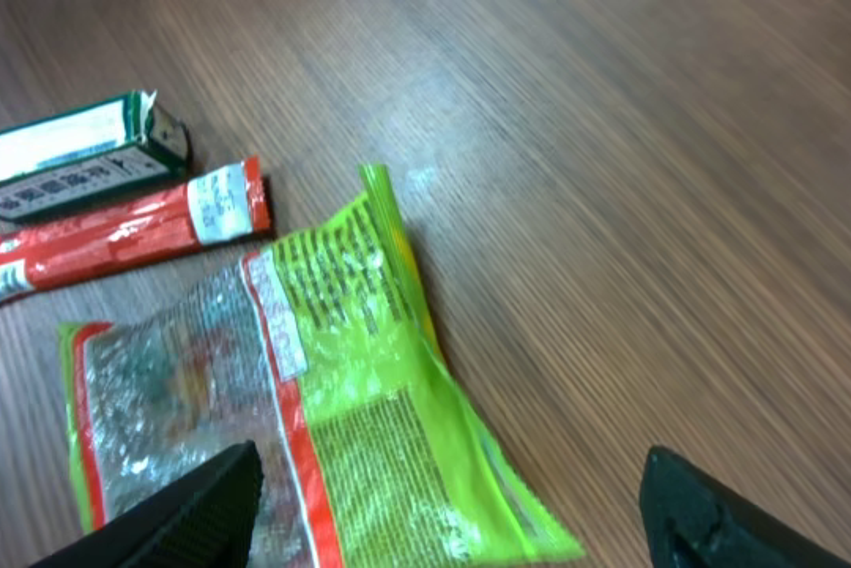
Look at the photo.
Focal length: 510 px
How far must I push the gripper forward so the fingertips line up with the bag at (330, 393)? Roughly is fine. -> 7 cm in the pointing direction.
Which way should the end effector shift to line up with the bag at (330, 393), left or right? -> For the bag at (330, 393), it's left.
